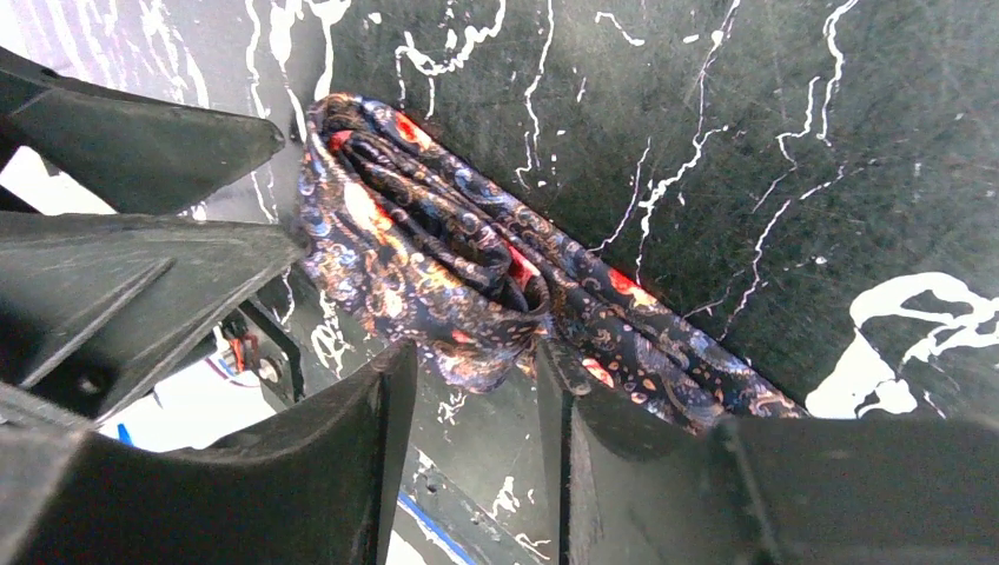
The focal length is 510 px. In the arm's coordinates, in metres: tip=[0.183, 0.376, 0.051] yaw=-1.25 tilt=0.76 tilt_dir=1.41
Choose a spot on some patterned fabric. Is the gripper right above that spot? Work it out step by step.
Patterned fabric: at (445, 265)
Where the gripper would land: (473, 348)
Error right in the picture: about -0.012 m
Error up in the picture: about 0.022 m
Picture right, in the arm's axes = (cos(yaw), sin(yaw)) = (cos(-1.25), sin(-1.25)) = (0.315, -0.949)
Picture up, in the arm's axes = (-sin(yaw), cos(yaw)) = (0.949, 0.315)
Move = error right * picture right + error up * picture up = -0.012 * (0.315, -0.949) + 0.022 * (0.949, 0.315) = (0.017, 0.018) m
Goal = tip + move = (0.183, 0.376) + (0.017, 0.018) = (0.200, 0.394) m
Length of the move = sqrt(0.017^2 + 0.018^2) = 0.025 m
Lined up (within 0.02 m)? 0.025 >= 0.02, so no
